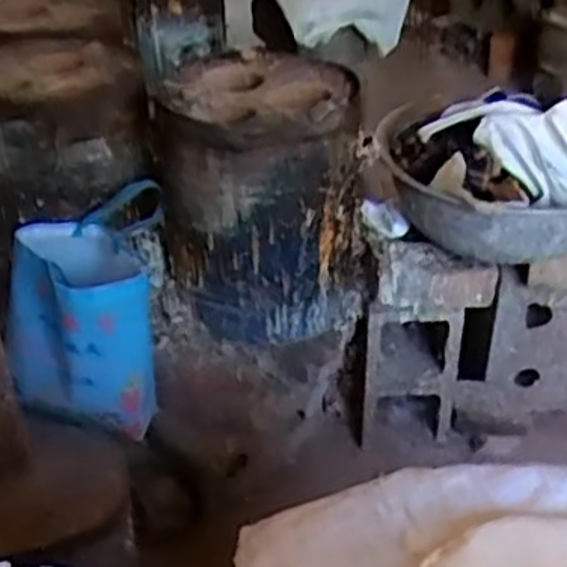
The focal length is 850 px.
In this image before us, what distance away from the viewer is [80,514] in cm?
147.7

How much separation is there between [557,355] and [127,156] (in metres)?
1.107

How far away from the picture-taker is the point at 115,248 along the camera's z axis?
1.581 m

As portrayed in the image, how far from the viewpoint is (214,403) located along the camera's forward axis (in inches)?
64.16

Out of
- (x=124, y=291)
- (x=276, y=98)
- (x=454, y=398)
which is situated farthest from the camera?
(x=454, y=398)

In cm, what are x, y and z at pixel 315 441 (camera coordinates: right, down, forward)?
(7.5, 36.3, 194.4)

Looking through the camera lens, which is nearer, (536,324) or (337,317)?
(337,317)

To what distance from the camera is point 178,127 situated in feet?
4.876

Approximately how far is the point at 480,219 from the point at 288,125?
0.404m

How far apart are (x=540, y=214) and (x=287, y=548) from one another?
0.909m

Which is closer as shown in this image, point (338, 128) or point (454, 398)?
point (338, 128)

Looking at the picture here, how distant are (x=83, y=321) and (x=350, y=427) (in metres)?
0.776

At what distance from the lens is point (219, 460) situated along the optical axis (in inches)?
65.84

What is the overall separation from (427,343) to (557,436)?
39.0 centimetres

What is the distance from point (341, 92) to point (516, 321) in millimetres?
705

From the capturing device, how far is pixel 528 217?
1570mm

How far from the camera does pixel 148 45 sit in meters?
2.505

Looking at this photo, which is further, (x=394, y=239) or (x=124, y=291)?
(x=394, y=239)

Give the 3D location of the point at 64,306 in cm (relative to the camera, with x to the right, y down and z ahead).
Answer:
(-37.5, 4.0, 143.9)

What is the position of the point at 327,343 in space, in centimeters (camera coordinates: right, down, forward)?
(9.2, 12.4, 175.5)

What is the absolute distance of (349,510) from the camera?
0.985 meters

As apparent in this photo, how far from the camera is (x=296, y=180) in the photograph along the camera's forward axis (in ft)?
4.773

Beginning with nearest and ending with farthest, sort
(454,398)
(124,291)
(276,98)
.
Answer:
(124,291)
(276,98)
(454,398)
